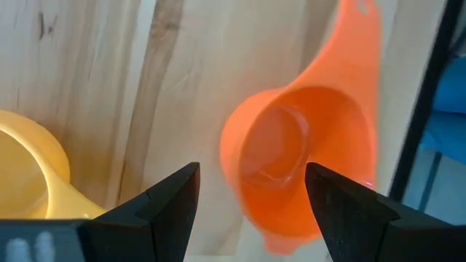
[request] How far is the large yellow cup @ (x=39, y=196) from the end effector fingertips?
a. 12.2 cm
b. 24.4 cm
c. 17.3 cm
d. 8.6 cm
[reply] a
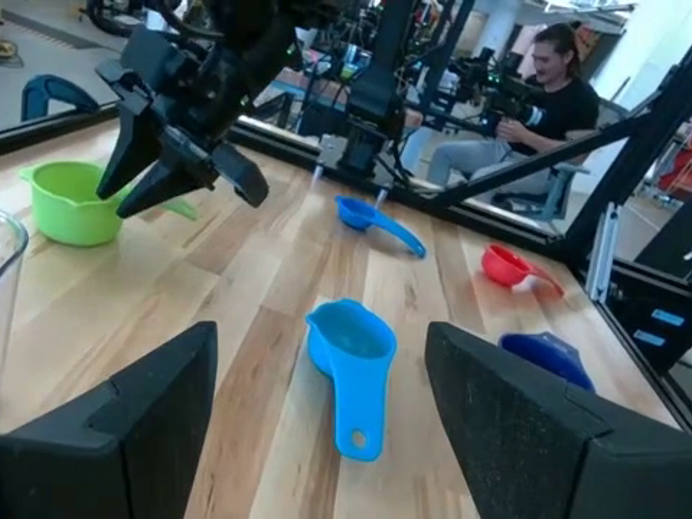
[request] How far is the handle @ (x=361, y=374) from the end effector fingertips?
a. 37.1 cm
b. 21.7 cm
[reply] b
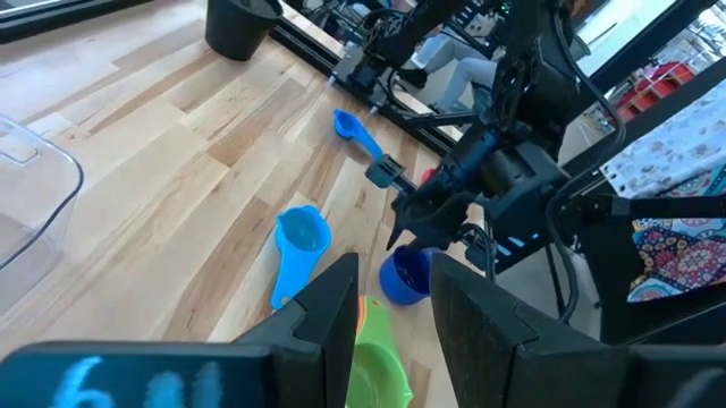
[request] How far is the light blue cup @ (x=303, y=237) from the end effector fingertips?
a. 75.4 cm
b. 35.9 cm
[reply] b
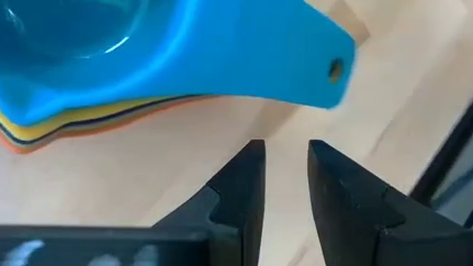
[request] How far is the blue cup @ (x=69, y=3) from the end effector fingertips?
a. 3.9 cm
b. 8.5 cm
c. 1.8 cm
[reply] b
